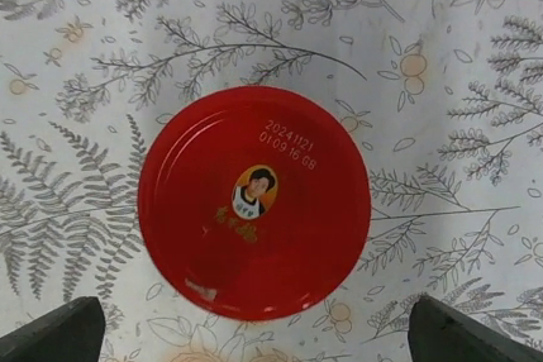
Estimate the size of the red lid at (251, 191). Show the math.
Actual size ≈ 6.3 cm
Opposite edges: (231, 89), (277, 316)
Size in pixels = √((277 − 231)² + (316 − 89)²) = 232 px
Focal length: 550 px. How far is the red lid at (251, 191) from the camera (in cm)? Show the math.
Distance = focal length × actual size / size in pixels = 550 × 6.3 / 232 = 14.9 cm
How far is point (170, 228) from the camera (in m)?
0.153
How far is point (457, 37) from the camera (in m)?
0.267
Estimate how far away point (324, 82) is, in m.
0.276
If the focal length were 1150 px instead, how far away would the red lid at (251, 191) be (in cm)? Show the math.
Distance = focal length × actual size / size in pixels = 1150 × 6.3 / 232 = 31.2 cm
